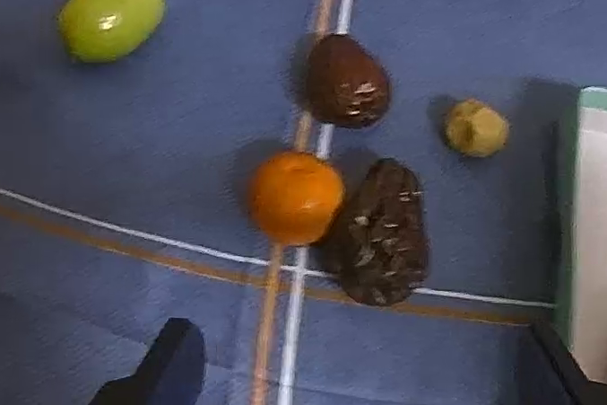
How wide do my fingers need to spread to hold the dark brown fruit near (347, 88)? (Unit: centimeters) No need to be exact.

3

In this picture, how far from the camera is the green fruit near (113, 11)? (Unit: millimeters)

214

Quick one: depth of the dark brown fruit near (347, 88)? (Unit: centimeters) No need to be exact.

22

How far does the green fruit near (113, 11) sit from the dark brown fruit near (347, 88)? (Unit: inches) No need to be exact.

4

